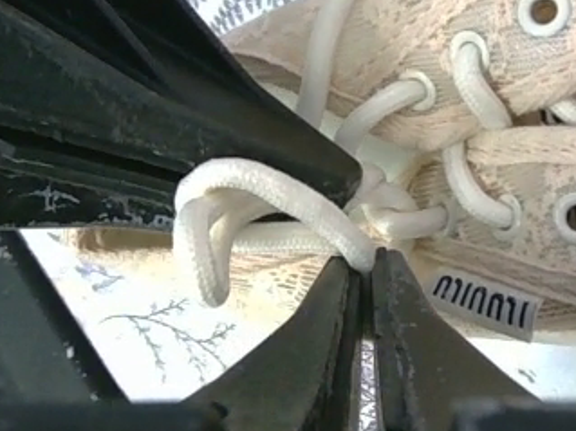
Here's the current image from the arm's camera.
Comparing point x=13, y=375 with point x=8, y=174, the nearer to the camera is point x=8, y=174.
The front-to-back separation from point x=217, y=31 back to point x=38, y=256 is four inches.
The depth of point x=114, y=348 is thirteen inches.
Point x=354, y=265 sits five inches from the camera.
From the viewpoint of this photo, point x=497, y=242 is five inches away.
